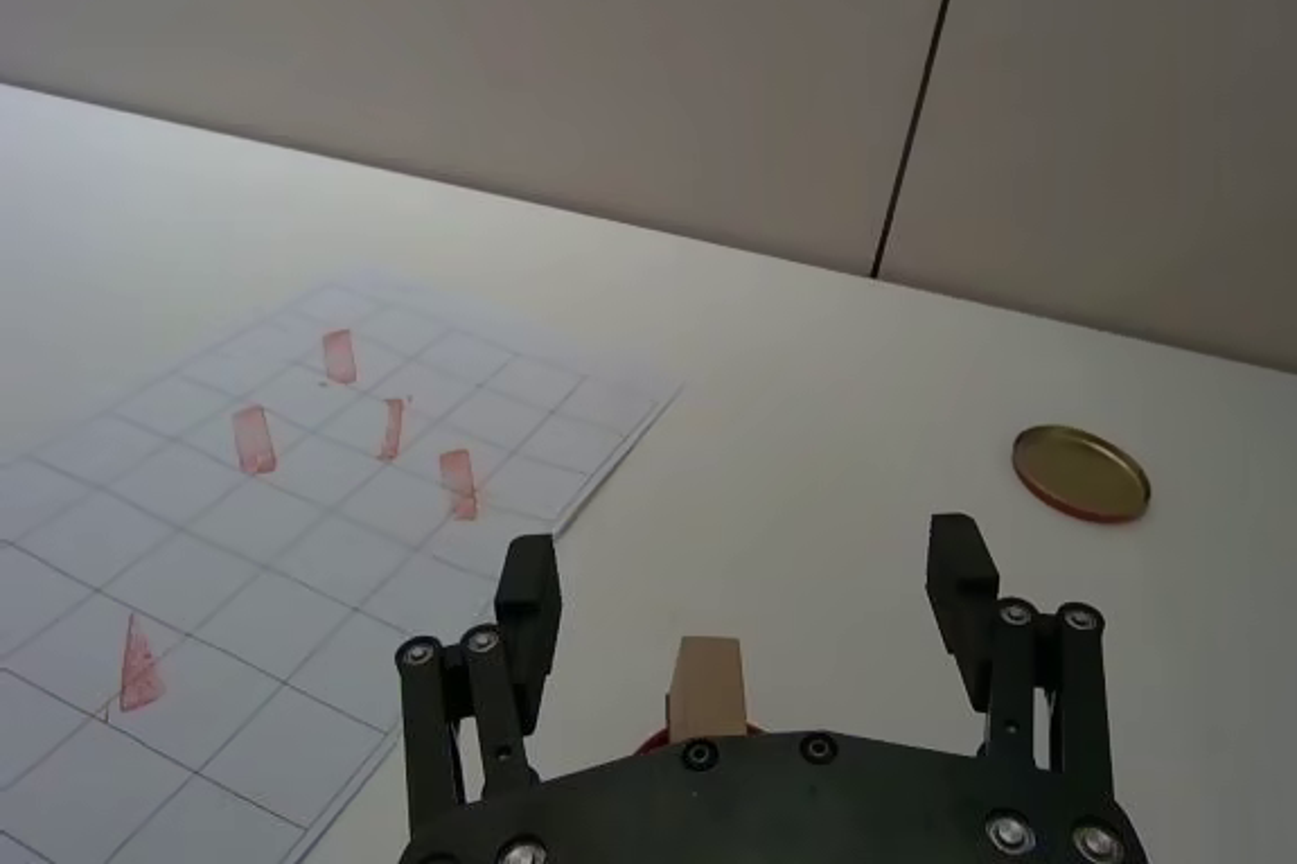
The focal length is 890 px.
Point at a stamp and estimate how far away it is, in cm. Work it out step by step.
Pixel: (709, 691)
Endpoints: (671, 688), (743, 688)
Size in pixels = 743 - 671 = 72 px
Real size: about 2.1 cm
Depth = focal length * real size / size in pixels = 890 * 2.1 / 72 = 26.0 cm
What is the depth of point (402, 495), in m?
0.347
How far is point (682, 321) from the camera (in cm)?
47.2
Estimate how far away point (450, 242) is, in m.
0.507
